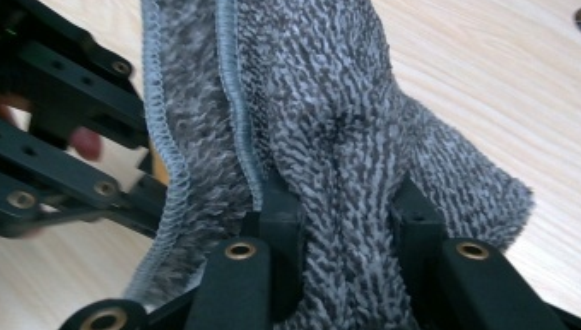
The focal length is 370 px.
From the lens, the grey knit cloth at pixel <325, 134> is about 8.4 cm away.
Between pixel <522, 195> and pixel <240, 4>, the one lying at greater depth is pixel <522, 195>.
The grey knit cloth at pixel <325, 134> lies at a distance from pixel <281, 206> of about 1.9 cm.
